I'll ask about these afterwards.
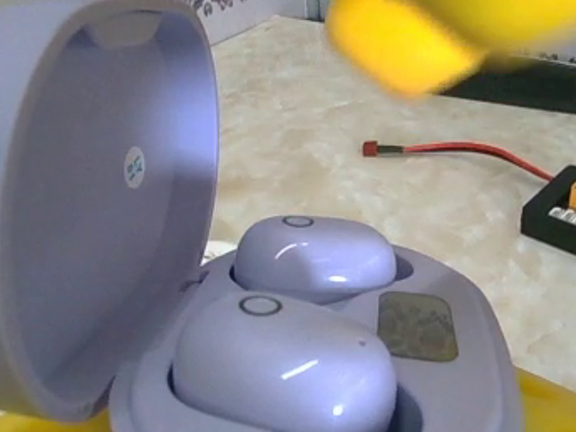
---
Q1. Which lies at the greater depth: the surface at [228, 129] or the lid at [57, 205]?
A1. surface at [228, 129]

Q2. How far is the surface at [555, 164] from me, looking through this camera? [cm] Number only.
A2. 46.3

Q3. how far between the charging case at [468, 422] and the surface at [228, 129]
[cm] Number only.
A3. 51.1

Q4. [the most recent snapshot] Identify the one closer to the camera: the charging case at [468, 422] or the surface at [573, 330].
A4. charging case at [468, 422]

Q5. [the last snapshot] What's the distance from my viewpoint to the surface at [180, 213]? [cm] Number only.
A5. 9.7

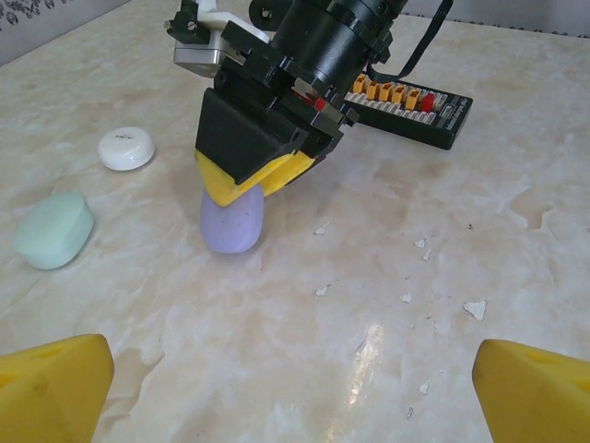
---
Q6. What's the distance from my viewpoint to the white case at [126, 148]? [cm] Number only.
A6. 31.4

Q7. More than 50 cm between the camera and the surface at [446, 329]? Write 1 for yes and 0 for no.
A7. 0

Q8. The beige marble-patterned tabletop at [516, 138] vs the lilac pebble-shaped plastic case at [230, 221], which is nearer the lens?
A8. lilac pebble-shaped plastic case

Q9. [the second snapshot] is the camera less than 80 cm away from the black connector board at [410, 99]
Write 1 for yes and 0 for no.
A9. 1

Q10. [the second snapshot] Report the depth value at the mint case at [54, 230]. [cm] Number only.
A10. 24.8

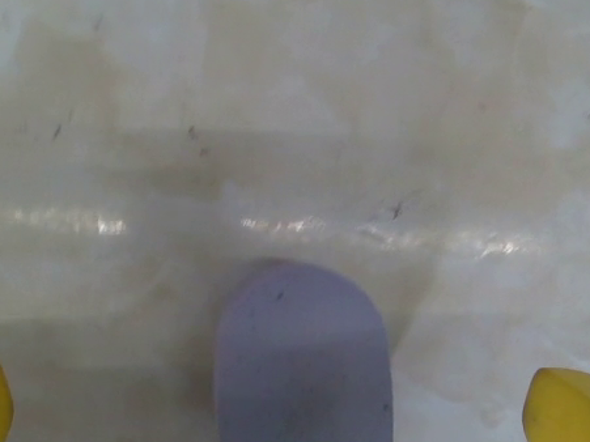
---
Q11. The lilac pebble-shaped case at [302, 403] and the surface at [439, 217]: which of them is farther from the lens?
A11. surface at [439, 217]

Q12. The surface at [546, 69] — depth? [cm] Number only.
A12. 15.6

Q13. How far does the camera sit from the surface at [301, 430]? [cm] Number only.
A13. 11.2

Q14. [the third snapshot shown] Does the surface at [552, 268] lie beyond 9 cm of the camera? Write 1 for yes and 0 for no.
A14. 1

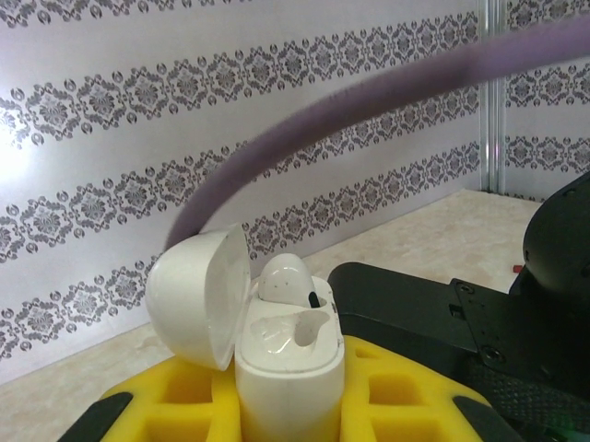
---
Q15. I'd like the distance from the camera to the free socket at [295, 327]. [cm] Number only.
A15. 7.2

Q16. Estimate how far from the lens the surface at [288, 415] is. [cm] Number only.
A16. 5.9

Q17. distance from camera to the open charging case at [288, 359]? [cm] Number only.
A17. 6.0

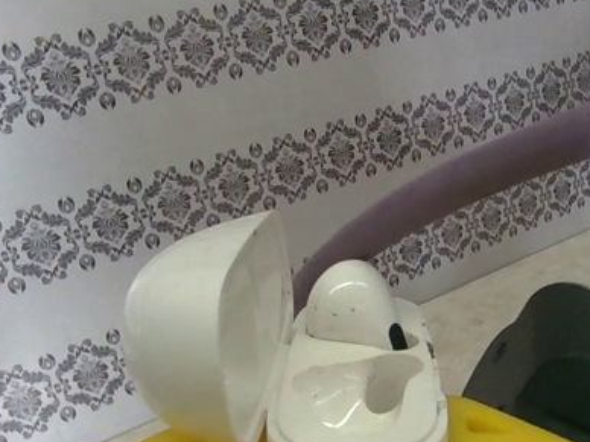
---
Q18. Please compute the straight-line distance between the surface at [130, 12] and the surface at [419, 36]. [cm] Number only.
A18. 29.9

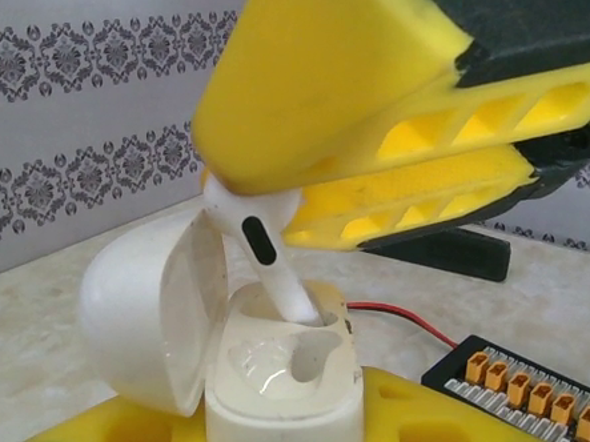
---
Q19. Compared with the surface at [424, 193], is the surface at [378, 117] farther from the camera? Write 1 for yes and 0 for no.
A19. 0

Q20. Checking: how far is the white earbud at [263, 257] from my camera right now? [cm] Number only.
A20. 8.0

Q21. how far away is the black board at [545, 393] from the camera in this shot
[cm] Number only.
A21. 32.6

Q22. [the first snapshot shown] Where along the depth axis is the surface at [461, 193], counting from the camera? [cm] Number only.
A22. 44.3

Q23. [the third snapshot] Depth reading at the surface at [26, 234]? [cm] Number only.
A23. 12.5

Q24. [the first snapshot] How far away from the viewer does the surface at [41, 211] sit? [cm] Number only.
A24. 6.6

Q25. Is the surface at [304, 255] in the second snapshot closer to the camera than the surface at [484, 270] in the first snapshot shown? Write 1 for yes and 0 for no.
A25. 1

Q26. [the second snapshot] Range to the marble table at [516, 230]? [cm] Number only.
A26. 26.5

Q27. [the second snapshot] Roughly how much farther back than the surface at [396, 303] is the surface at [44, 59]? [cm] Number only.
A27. 25.1

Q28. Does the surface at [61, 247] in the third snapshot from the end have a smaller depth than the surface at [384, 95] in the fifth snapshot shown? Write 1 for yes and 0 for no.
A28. 1

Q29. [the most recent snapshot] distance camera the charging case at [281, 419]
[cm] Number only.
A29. 5.8

